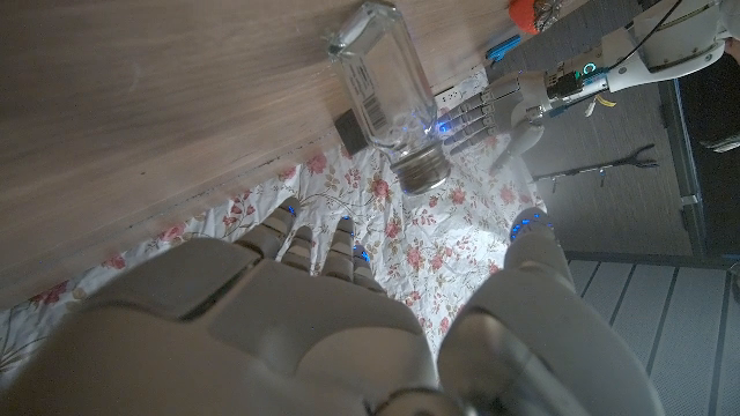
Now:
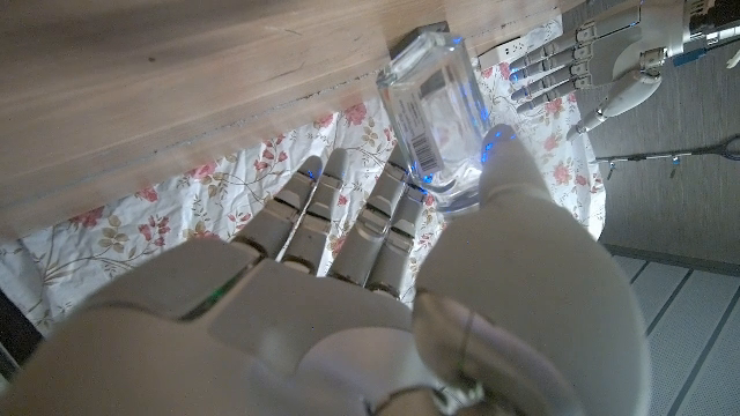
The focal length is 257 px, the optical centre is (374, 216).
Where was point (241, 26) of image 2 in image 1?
[209, 142]
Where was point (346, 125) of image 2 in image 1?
[309, 175]
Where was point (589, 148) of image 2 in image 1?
[525, 171]
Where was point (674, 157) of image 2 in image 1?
[600, 169]
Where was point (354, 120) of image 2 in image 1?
[316, 170]
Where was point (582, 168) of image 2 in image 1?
[523, 188]
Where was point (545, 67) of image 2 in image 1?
[464, 120]
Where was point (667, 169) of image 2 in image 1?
[597, 179]
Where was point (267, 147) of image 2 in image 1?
[235, 203]
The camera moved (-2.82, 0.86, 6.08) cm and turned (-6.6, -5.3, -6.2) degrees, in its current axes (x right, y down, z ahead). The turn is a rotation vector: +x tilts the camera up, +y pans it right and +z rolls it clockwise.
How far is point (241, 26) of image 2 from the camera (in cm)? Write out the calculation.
In image 1: (209, 142)
Lens distortion: small, but non-square pixels can throw off triangulation
Estimated depth ≈ 14.5 cm
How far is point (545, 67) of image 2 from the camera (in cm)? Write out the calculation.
In image 1: (464, 120)
Lens distortion: small, but non-square pixels can throw off triangulation
Estimated depth ≈ 41.5 cm
